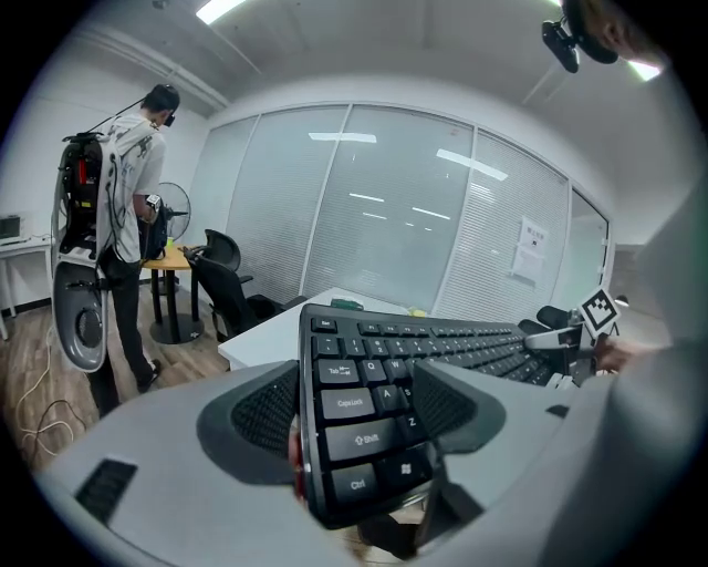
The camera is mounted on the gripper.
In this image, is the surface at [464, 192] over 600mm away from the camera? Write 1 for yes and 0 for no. 1
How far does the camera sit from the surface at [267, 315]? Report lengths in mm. 1162mm
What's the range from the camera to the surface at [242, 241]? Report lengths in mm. 1462mm
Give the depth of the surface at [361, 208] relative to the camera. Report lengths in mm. 1204mm
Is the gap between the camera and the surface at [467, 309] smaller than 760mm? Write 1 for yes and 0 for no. 0
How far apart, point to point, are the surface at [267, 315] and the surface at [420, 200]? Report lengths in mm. 1427mm
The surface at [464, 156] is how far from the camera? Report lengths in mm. 977mm
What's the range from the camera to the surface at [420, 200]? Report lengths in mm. 1109mm
